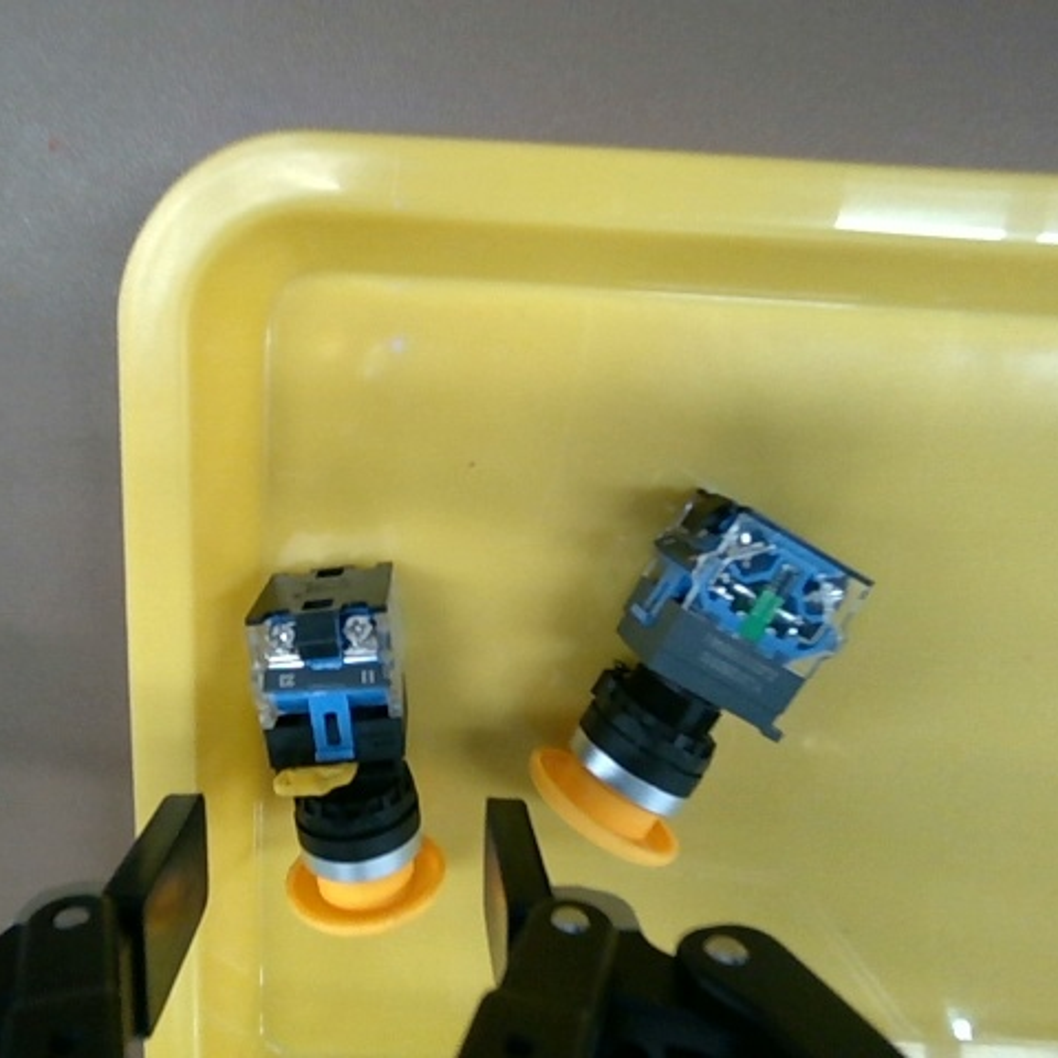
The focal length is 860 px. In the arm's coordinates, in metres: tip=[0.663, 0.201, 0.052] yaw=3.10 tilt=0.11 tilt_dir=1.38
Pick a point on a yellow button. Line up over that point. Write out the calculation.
Yellow button: at (336, 730)
Going straight down, the gripper lands at: (358, 780)
Error right in the picture ≈ -0.004 m
Error up in the picture ≈ 0.013 m
Picture right, in the arm's axes = (cos(yaw), sin(yaw)) = (cos(3.10), sin(3.10)) = (-0.999, 0.042)
Picture up, in the arm's axes = (-sin(yaw), cos(yaw)) = (-0.042, -0.999)
Move = error right * picture right + error up * picture up = -0.004 * (-0.999, 0.042) + 0.013 * (-0.042, -0.999) = (0.003, -0.013) m
Goal = tip + move = (0.663, 0.201) + (0.003, -0.013) = (0.666, 0.188) m
Distance to move = sqrt(0.003^2 + (-0.013)^2) = 0.013 m
Lined up before moving (within 0.02 m)? 0.013 < 0.02, so yes
